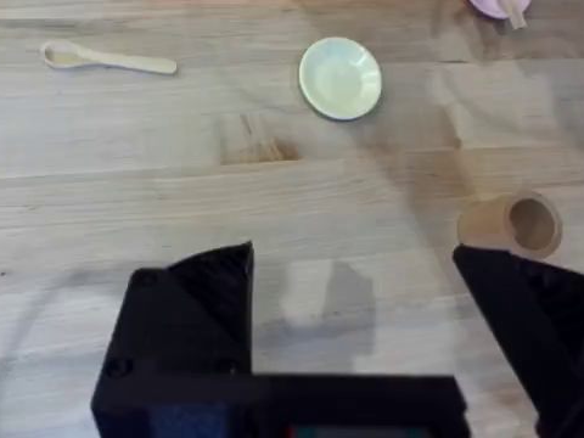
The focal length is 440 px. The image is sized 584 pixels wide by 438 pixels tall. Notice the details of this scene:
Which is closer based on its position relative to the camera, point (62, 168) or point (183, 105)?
point (62, 168)

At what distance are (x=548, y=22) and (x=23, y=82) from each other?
525 mm

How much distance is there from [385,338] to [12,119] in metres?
0.36

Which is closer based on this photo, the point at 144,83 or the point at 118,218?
the point at 118,218

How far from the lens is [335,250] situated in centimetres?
39.8

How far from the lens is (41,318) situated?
0.33 meters

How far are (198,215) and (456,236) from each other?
0.795 ft

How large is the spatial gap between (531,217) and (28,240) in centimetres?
42.2

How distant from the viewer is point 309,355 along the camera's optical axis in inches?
14.86

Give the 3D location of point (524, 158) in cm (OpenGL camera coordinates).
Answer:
(23.2, 6.0, -46.5)

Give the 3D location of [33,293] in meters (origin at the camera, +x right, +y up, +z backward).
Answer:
(-0.200, -0.058, -0.327)

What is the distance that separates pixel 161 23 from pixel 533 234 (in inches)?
14.81

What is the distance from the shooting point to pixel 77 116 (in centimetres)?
35.6

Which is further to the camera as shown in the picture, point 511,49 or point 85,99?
point 511,49

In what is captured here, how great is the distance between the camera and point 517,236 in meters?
0.41

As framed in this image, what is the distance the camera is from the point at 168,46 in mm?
386

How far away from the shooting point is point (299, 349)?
1.233 ft

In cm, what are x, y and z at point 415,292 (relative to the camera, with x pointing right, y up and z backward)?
(11.1, -6.7, -41.2)

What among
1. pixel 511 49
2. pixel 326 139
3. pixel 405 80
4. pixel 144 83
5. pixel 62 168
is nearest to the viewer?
pixel 62 168

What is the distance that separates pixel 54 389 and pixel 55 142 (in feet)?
0.64

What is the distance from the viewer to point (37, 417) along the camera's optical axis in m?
0.32

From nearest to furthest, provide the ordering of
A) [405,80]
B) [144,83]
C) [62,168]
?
1. [62,168]
2. [144,83]
3. [405,80]

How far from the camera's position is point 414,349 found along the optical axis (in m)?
0.40
